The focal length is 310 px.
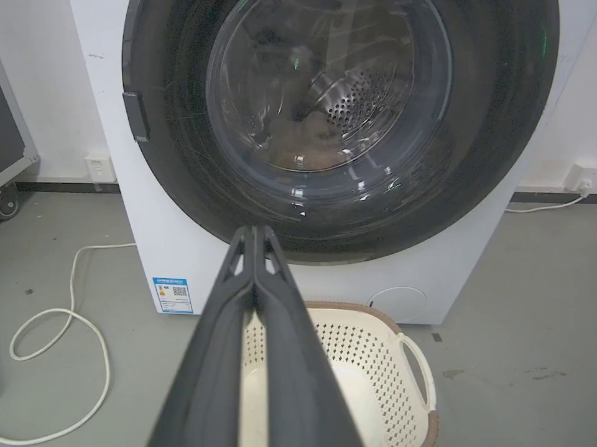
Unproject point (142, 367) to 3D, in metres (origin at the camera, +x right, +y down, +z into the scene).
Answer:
(-0.307, 0.288, 0.568)

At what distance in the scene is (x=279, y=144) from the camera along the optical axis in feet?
1.543

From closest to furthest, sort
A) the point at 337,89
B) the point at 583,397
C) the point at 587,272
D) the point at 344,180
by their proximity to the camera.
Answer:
the point at 337,89 → the point at 344,180 → the point at 583,397 → the point at 587,272

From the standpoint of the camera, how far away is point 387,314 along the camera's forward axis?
0.654 metres

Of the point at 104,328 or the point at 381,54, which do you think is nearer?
the point at 381,54

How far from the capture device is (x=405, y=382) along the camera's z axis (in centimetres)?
48.3

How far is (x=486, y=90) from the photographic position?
0.364 m

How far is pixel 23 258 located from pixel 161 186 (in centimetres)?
69.3

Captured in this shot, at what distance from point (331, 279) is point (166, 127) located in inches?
15.28

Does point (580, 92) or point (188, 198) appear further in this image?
point (580, 92)

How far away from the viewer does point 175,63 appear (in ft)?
1.119

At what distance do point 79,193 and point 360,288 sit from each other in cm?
109.4

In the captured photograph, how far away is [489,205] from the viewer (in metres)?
0.498

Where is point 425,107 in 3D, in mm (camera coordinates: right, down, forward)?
(170, -157, 425)

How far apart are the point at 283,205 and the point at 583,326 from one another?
2.522 feet

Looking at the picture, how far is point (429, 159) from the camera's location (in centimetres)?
42.2

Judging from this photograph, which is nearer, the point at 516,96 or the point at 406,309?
the point at 516,96

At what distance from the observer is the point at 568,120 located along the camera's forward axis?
99.8 cm

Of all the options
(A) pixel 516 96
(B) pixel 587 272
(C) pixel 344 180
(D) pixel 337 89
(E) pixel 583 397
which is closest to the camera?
(A) pixel 516 96

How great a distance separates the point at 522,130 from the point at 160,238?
540 mm

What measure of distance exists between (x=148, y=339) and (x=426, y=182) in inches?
23.88

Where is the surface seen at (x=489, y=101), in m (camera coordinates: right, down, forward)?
(0.221, -0.142, 0.370)

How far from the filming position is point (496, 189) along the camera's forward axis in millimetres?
481
